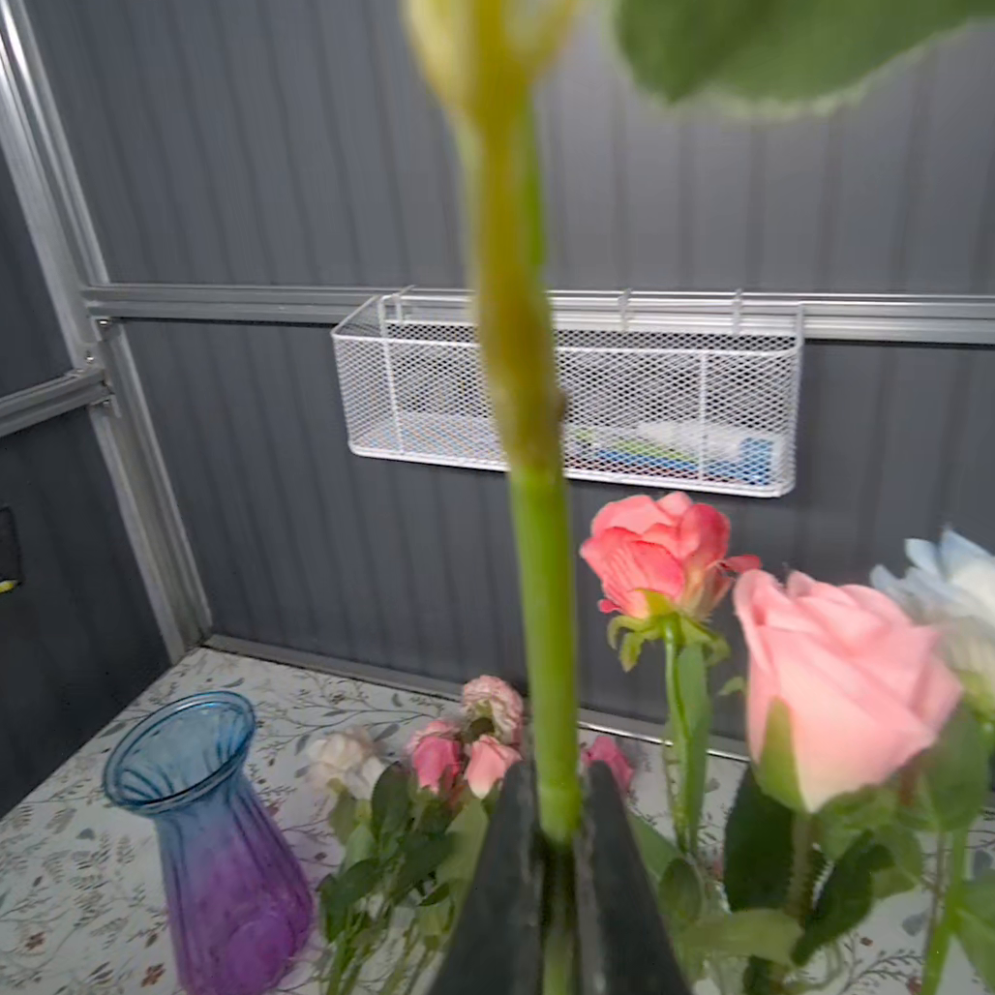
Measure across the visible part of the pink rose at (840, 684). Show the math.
True span ≈ 5.5 cm
Edge pixels: (746, 695), (951, 673)
Apparent span = √((951 - 746)² + (695 - 673)²) = 206 px
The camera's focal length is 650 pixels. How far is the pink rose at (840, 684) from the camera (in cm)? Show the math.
Distance from the camera = focal length · true span / apparent span = 650 · 5.5 / 206 = 17.4 cm
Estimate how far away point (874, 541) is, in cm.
61.2
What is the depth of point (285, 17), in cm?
60.3
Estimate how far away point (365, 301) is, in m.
0.67
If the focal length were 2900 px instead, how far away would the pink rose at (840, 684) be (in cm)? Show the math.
Distance from the camera = focal length · true span / apparent span = 2900 · 5.5 / 206 = 77.4 cm
